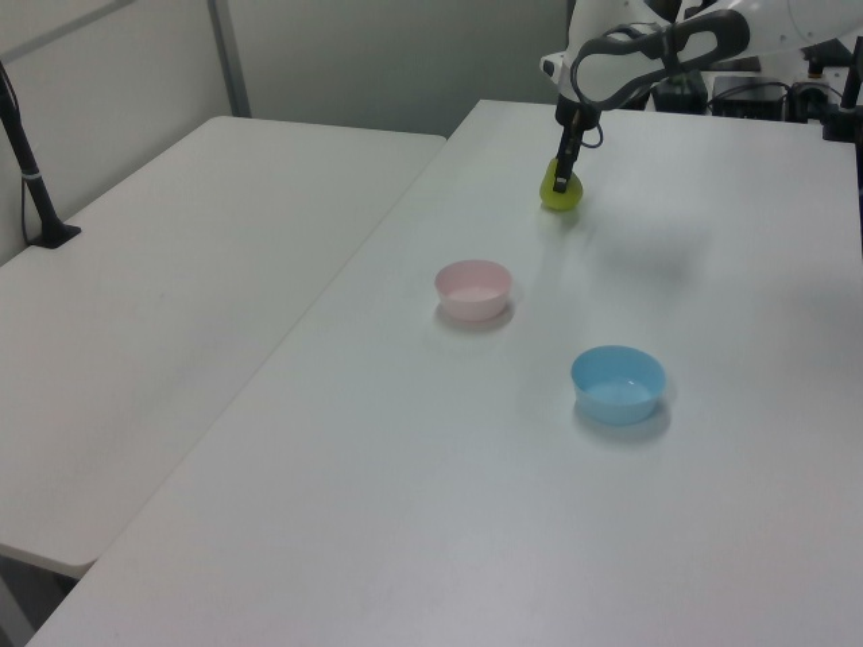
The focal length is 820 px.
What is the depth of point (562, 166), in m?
1.370
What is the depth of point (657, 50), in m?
1.084
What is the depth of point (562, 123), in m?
1.351
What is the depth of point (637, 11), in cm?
118.8
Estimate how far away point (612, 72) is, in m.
1.131
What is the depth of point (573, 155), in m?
1.346
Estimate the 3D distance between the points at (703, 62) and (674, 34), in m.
0.052
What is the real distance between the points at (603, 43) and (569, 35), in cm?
13.3
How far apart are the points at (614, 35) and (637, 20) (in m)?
0.058
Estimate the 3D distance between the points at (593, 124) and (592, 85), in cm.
19.5
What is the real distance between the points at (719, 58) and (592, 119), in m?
0.310
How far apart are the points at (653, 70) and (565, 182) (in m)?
0.337
